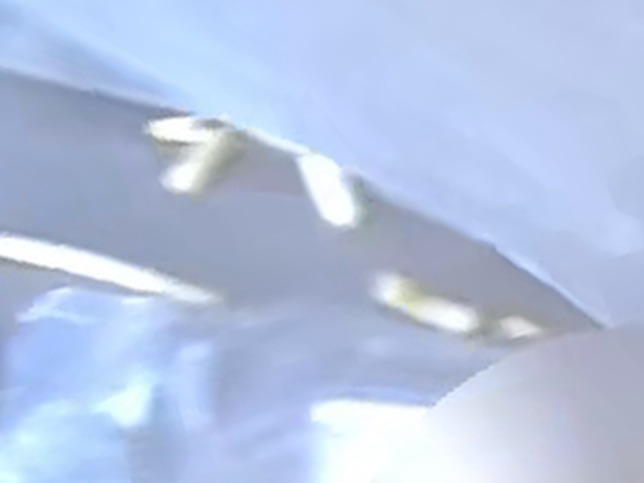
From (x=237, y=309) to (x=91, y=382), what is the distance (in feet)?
0.141

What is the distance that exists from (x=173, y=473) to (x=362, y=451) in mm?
50

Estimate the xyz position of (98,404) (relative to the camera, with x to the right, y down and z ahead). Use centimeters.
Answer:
(-5.8, 4.2, 42.6)

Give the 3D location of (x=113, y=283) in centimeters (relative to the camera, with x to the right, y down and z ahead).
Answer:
(-5.8, 1.2, 45.5)

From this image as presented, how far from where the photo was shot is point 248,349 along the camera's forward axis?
427 mm

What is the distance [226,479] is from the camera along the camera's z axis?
0.424 meters

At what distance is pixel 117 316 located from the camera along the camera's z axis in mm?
448

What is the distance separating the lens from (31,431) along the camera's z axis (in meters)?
0.429

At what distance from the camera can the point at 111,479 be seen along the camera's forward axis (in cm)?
42.2

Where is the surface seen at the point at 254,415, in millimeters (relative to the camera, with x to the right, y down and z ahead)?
(-18, 45, 425)

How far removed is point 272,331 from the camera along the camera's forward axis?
16.86 inches

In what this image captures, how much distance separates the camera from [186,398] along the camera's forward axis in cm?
42.6

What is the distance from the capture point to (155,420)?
425 mm

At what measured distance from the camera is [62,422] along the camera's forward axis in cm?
42.7

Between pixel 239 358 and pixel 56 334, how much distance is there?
58mm
